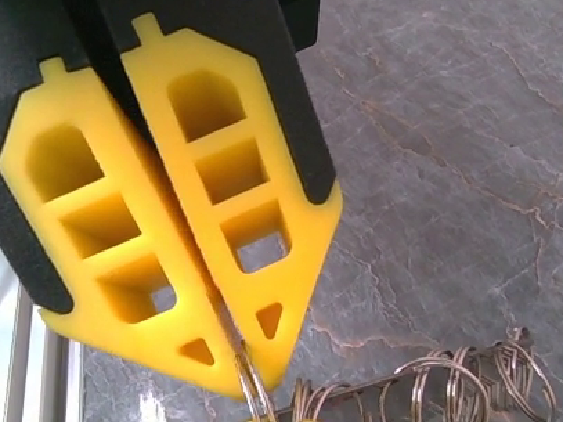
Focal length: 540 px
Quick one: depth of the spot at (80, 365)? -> About 26.9 centimeters
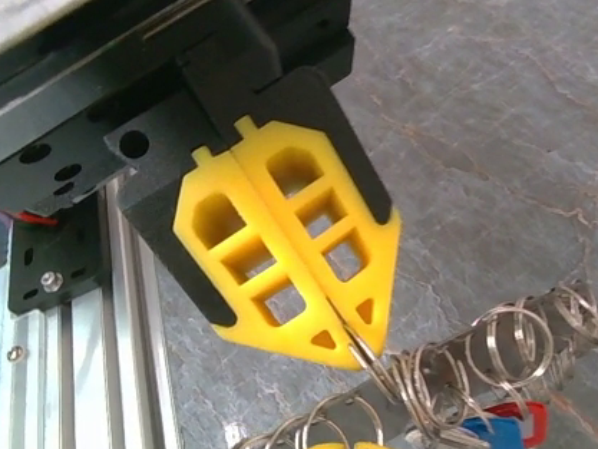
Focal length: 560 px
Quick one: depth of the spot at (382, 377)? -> About 14.0 centimeters
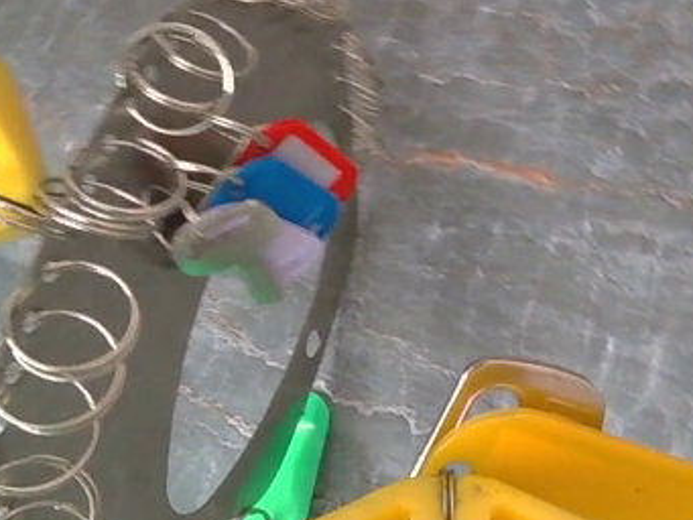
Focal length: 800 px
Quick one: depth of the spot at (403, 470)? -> About 24.3 centimeters
